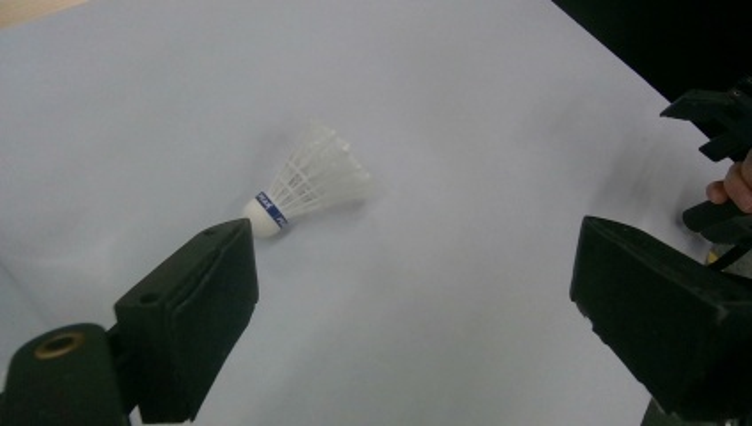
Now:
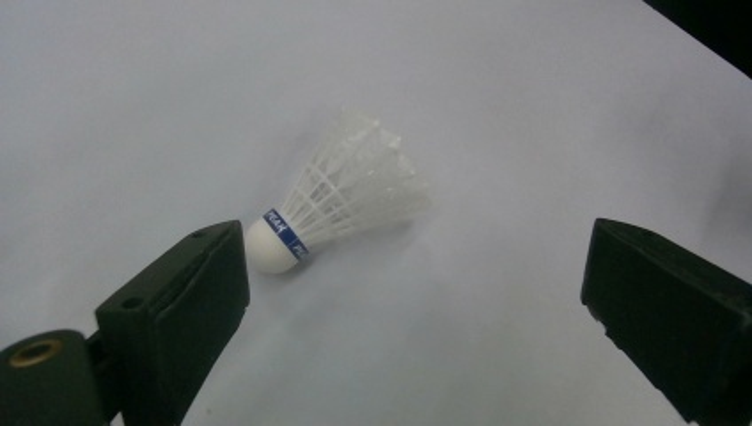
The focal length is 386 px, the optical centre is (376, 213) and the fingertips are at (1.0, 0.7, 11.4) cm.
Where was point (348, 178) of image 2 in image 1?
[314, 170]
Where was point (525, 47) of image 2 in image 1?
[462, 61]
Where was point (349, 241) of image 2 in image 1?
[317, 215]
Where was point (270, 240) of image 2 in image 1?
[260, 213]
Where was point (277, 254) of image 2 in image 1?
[265, 223]
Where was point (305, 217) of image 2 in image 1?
[285, 197]
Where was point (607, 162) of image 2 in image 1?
[523, 156]
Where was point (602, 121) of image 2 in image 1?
[521, 123]
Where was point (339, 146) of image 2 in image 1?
[308, 148]
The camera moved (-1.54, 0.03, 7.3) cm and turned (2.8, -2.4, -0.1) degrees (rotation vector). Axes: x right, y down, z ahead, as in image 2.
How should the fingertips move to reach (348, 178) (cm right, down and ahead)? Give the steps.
Match in image 1: (314, 170)
Lens distortion: small
Without the rotation = (314, 170) rotated by (-2.8, 2.4, 0.1) degrees = (331, 189)
Parallax in x = 331 - 348 = -17 px
Pixels from centre = 331 - 376 = -45 px
Depth = (focal length · move right - pixels from centre · move ahead) / parallax = (386 · (-1.54) - (-45) · 7.3) / (-17) = (-594.44 - (-328.5)) / (-17) = -265.94 / (-17) = 15.6 cm
Right of the camera = (x - centre x) · depth / focal length = (348 - 376) · 15.6 / 386 = -1.1 cm
Down from the camera = (y - centre y) · depth / focal length = (178 - 213) · 15.6 / 386 = -1.4 cm
Offset = (right, down, depth) - fingertips = (-1.1, -1.4, 15.6) - (1.0, 0.7, 11.4) = (-2.1, -2.1, 4.2) cm
Between the fingers? no
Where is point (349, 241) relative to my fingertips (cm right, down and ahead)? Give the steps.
Match in image 1: (317, 215)
Lens distortion: small, but the point shifts too little to triangulate reliably
Depth ≈ 19.4 cm
Right of the camera = (x - centre x) · depth / focal length = (349 - 376) · 19.4 / 386 = -1.4 cm
Down from the camera = (y - centre y) · depth / focal length = (241 - 213) · 19.4 / 386 = 1.4 cm
Offset = (right, down, depth) - fingertips = (-1.4, 1.4, 19.4) - (1.0, 0.7, 11.4) = (-2.4, 0.7, 8.0) cm
Between the fingers? no
